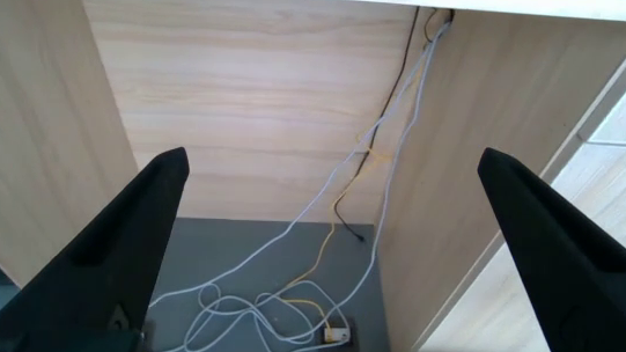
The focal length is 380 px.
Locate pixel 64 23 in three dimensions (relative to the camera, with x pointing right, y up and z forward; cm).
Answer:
(-47.7, 29.3, 75.1)

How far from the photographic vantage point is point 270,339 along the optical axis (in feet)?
3.499

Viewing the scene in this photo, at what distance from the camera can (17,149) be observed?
64.4cm

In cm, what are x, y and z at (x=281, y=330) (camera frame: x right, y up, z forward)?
(-8.4, -42.8, 108.1)

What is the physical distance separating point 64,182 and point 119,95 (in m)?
0.282

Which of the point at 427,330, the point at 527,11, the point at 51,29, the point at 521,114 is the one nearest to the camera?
the point at 527,11

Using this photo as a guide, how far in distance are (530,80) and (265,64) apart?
0.566 metres

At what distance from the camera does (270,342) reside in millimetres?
1062

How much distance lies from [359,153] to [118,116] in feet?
2.084

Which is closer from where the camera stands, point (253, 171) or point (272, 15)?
point (272, 15)

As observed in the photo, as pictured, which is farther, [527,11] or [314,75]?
[314,75]

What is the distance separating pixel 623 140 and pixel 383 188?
78.3cm

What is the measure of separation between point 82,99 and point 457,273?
32.56 inches

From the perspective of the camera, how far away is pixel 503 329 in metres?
0.771

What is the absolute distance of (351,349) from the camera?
3.493 ft

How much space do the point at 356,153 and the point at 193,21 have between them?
0.526 meters

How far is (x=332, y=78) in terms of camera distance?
36.52 inches

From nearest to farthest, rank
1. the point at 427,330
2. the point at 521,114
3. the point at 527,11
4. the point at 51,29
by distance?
the point at 527,11
the point at 521,114
the point at 51,29
the point at 427,330

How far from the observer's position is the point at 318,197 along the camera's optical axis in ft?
3.993

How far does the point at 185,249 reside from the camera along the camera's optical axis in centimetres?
121.6

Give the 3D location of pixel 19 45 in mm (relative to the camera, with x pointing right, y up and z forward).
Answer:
(-478, 212, 636)

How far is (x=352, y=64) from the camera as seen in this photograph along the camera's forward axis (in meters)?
0.902

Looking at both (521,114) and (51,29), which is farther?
(51,29)
